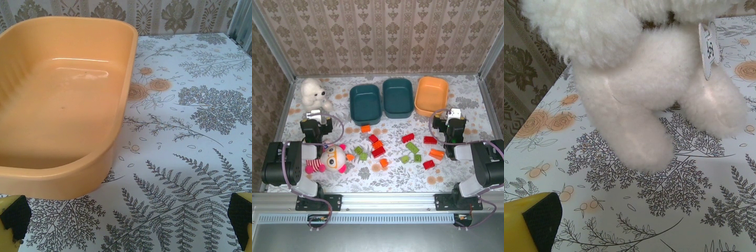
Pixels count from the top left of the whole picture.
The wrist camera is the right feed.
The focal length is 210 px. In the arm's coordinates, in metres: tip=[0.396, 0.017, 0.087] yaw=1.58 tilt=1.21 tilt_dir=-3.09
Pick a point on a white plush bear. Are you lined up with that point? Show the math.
White plush bear: at (643, 78)
Spot straight below the gripper: (673, 241)
Offset right in the image ~ -0.006 m
Offset up in the image ~ 0.076 m
Image right, in the arm's axes = (cos(yaw), sin(yaw)) = (cos(1.58), sin(1.58)) = (-0.009, 1.000)
Image up, in the arm's axes = (-sin(yaw), cos(yaw)) = (-1.000, -0.009)
Move = offset right * image right + offset up * image up = -0.006 * (-0.009, 1.000) + 0.076 * (-1.000, -0.009) = (-0.076, -0.007) m
Target = tip + move = (0.396, 0.017) + (-0.076, -0.007) = (0.320, 0.010) m
Length of the move = sqrt((-0.076)**2 + (-0.007)**2) = 0.076 m
Lined up (within 0.02 m)? 0.076 >= 0.02, so no
